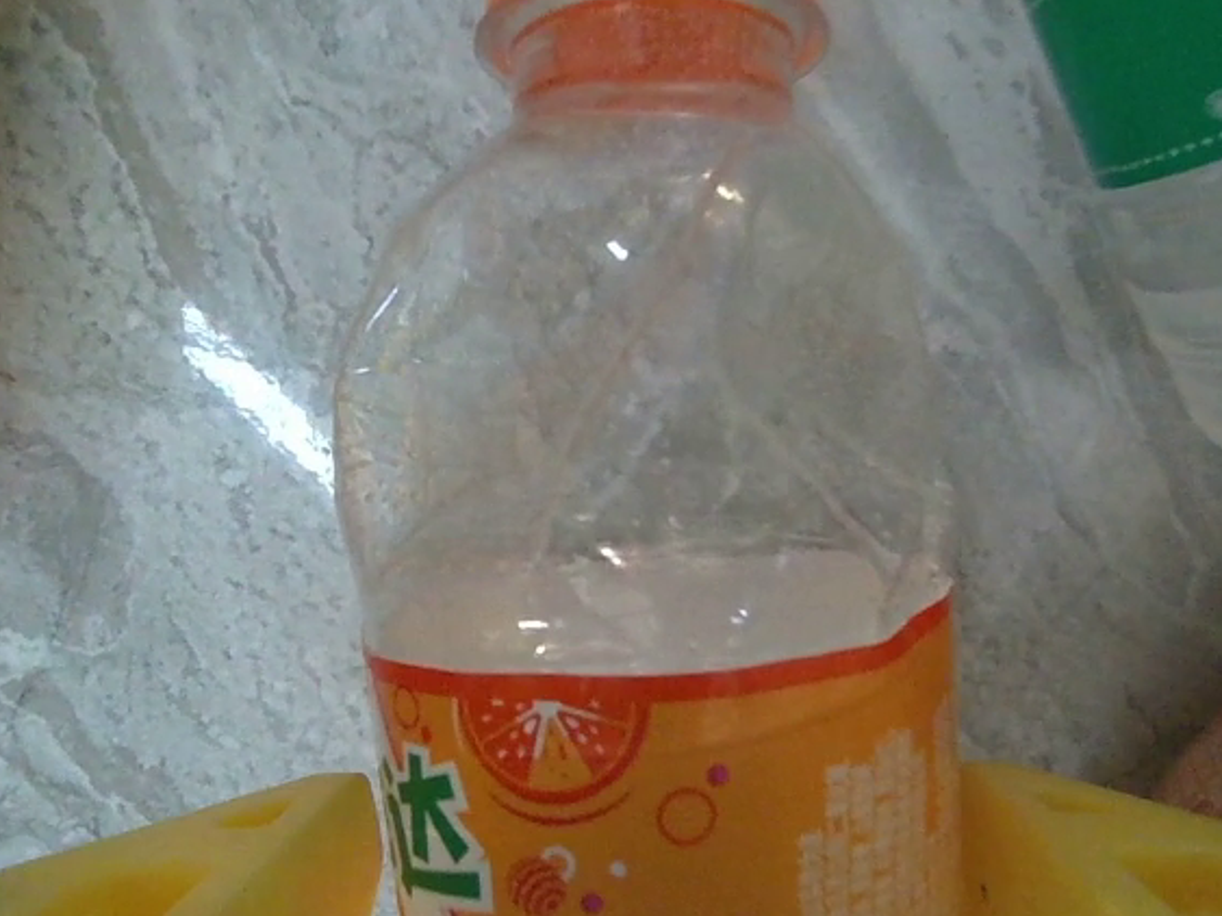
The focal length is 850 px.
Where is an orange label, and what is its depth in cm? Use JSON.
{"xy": [723, 838], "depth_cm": 6.0}
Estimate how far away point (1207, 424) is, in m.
0.080
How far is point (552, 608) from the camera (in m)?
0.063
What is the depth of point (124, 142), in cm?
10.1
